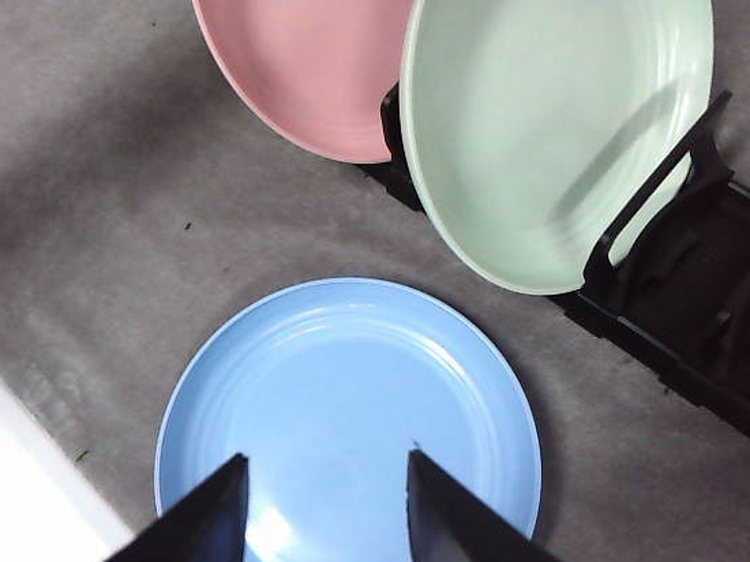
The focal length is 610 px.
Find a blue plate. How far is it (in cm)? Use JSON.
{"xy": [348, 396], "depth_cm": 34.8}
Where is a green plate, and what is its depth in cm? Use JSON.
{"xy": [546, 137], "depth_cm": 32.5}
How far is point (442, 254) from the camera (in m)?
0.373
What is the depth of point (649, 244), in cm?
32.9
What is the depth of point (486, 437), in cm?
32.4
